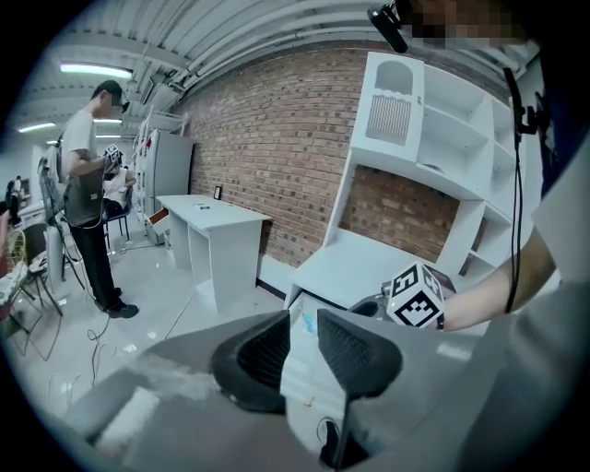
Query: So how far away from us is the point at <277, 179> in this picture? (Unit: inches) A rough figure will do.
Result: The point at <277, 179> sits about 42 inches away.
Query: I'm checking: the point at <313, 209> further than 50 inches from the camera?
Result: No.
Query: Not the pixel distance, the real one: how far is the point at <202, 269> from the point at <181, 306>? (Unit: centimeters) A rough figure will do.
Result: It's about 35 centimeters.
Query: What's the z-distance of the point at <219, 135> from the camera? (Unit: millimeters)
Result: 1254 millimeters, roughly.
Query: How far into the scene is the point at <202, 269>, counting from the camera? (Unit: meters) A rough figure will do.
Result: Estimated at 1.03 meters.
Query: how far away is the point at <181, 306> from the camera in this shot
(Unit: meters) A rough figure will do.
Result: About 0.85 meters.
